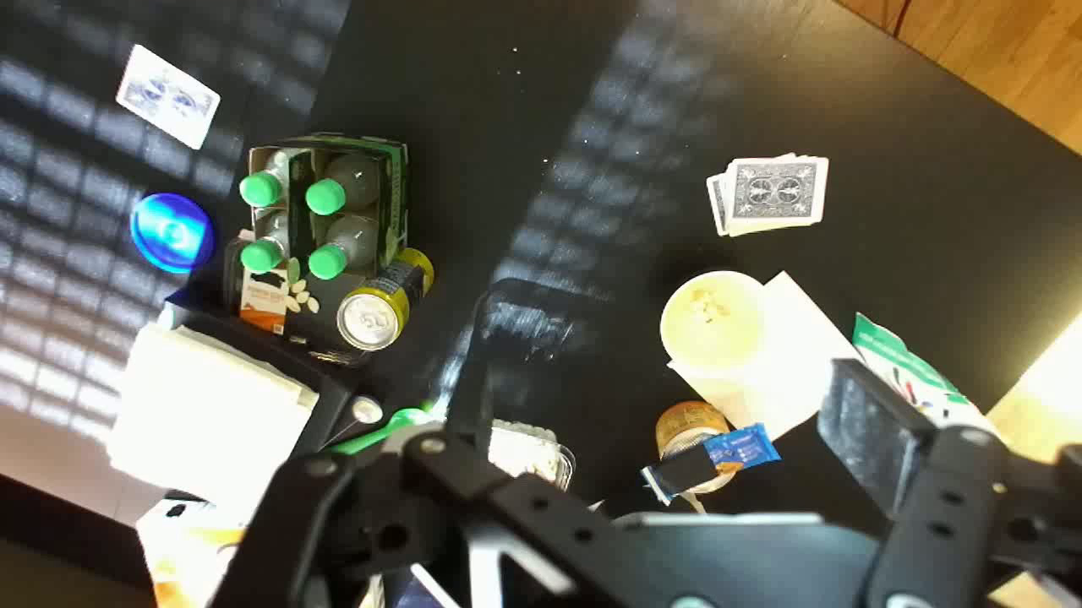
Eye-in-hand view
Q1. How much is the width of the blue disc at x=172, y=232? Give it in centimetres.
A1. around 9.3 centimetres

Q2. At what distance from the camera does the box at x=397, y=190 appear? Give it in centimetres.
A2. around 60.9 centimetres

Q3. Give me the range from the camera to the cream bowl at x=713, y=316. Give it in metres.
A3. around 0.671 metres

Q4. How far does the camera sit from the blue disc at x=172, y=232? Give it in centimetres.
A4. around 67.7 centimetres

